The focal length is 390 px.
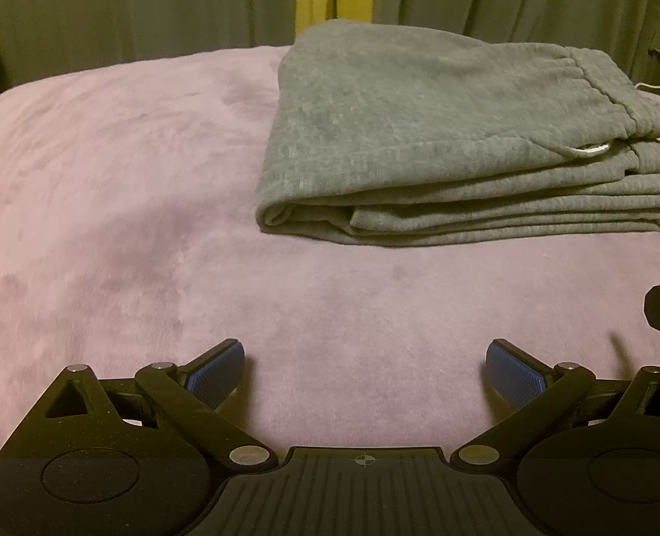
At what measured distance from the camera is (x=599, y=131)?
0.182m

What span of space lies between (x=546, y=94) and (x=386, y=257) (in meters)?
0.171

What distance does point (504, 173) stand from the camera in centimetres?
18.0

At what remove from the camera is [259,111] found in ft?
1.062

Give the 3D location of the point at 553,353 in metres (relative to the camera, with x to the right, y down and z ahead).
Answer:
(0.099, 0.039, 0.151)

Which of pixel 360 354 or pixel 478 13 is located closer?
pixel 360 354

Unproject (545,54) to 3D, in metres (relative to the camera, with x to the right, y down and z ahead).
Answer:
(0.178, -0.180, 0.254)

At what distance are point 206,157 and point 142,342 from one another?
15.7 cm

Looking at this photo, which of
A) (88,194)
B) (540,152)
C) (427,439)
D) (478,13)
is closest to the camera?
(427,439)

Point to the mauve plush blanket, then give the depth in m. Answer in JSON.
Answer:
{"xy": [102, 196], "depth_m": 0.241}

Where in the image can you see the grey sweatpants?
(461,134)

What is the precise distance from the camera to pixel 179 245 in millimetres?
208

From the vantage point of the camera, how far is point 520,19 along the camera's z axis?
96.9 cm

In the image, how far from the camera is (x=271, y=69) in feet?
1.307

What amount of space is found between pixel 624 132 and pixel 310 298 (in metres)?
0.220

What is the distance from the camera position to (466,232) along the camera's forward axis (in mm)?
199

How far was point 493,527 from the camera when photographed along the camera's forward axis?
0.150 ft

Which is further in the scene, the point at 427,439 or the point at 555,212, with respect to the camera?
the point at 555,212

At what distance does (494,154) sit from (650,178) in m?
0.132
